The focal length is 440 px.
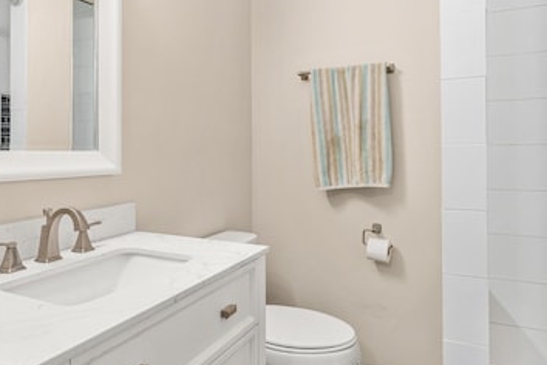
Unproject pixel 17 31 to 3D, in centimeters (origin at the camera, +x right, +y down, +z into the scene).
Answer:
(-71, -42, 118)

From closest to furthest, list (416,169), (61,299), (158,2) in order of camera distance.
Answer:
(61,299), (158,2), (416,169)

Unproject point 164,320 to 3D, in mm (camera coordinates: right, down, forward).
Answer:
(-224, 281, 932)

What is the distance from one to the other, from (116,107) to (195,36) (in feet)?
1.95

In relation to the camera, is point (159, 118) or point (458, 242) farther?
point (159, 118)

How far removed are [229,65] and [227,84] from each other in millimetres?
96

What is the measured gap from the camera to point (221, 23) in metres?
2.05

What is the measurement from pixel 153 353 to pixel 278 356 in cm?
80

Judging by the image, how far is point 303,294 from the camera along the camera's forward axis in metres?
2.30

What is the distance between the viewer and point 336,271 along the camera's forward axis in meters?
2.21

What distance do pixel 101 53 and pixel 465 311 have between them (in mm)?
1418

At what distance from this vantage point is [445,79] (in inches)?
52.5

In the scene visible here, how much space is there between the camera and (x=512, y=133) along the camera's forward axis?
1.85 metres

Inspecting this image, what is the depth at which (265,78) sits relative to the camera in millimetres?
2299

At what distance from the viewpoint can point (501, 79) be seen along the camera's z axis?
1845 mm

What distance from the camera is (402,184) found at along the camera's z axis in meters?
2.04

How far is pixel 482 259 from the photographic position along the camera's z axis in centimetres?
134

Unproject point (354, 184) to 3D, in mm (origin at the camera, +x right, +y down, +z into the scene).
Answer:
(381, 4, 2060)

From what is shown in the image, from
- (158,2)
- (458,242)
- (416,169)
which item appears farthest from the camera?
(416,169)

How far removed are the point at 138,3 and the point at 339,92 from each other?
0.97 meters

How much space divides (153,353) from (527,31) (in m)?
1.85

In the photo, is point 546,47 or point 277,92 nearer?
point 546,47

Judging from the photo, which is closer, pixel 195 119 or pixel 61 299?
pixel 61 299
